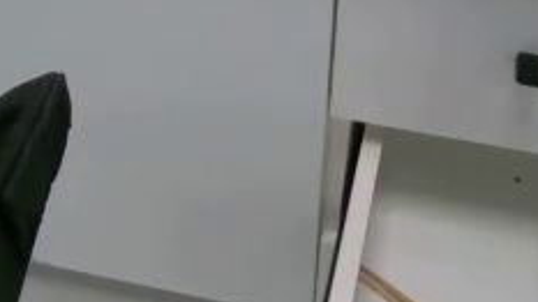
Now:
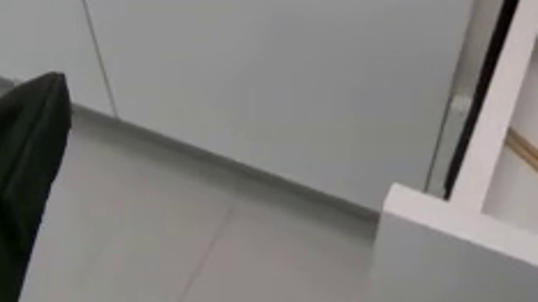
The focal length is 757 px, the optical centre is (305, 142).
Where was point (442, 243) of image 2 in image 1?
out of view
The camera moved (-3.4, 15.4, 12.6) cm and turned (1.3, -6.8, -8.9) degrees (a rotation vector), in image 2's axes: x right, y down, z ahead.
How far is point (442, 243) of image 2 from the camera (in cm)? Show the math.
In image 1: out of view, so can't triangulate
Depth: about 32.5 cm
